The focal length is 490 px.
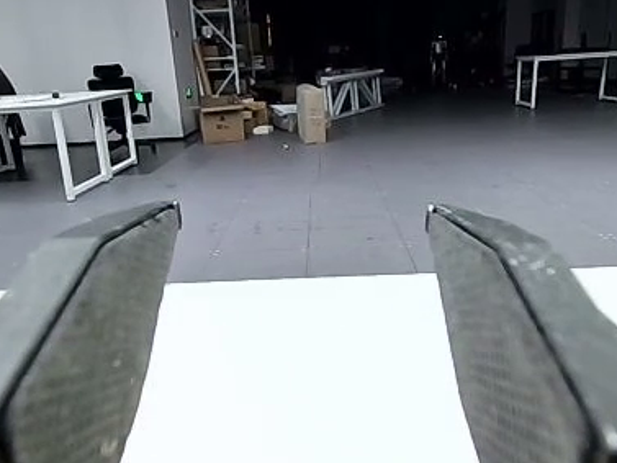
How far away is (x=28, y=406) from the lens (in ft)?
0.181

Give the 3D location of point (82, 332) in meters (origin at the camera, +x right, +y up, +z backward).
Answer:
(-0.029, -0.013, -0.066)

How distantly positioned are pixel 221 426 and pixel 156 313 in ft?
0.814

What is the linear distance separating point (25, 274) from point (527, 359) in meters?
0.066

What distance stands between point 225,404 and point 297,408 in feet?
0.156

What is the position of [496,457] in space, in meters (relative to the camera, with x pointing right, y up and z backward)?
(0.027, -0.032, -0.073)

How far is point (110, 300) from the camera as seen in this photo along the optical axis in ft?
0.241

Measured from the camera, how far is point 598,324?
0.199 feet

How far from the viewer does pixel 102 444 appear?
7.1 centimetres

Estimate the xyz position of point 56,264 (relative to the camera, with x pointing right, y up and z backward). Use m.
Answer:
(-0.035, -0.004, -0.070)

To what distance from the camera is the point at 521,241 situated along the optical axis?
0.075 metres

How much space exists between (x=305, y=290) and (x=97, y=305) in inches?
16.02

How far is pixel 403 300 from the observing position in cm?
44.7

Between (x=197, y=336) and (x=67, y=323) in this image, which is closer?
(x=67, y=323)

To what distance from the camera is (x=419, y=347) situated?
0.380m

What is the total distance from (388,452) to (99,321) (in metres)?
0.257

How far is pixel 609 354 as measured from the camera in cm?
5.7

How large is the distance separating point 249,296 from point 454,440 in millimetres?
229

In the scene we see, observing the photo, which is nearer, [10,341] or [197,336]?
[10,341]

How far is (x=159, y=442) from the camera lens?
0.307 metres
